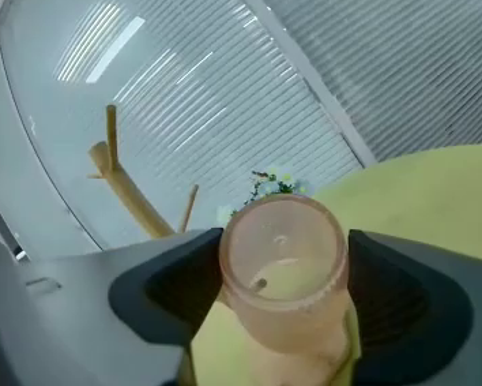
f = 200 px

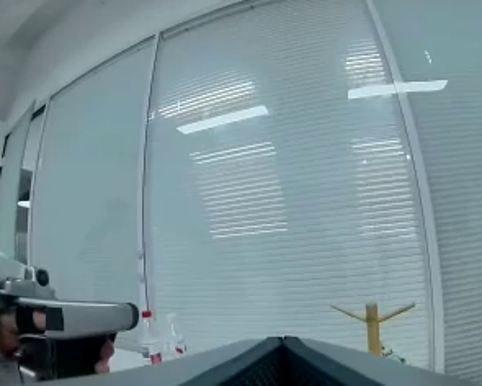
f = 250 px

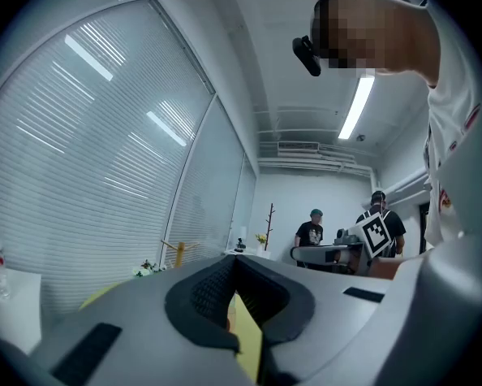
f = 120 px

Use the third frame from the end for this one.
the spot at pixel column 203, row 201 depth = 0.681 m
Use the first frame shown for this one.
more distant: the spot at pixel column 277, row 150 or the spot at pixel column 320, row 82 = The spot at pixel column 277, row 150
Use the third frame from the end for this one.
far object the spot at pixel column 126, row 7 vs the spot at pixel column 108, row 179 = The spot at pixel column 126, row 7
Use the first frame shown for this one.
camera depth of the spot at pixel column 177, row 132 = 0.597 m
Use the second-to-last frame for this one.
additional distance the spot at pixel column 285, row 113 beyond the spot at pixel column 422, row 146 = 0.230 m
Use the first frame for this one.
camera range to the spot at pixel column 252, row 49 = 0.446 m
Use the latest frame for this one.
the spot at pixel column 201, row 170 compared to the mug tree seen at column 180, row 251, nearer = The mug tree seen at column 180, row 251
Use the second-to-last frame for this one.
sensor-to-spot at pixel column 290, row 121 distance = 0.906 m
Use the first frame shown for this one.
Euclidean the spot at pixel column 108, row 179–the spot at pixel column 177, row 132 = 0.435 m
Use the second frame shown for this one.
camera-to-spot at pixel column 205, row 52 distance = 1.157 m
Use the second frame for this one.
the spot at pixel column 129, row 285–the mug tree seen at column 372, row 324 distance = 1.024 m
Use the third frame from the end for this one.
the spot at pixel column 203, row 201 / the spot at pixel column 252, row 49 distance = 0.474 m
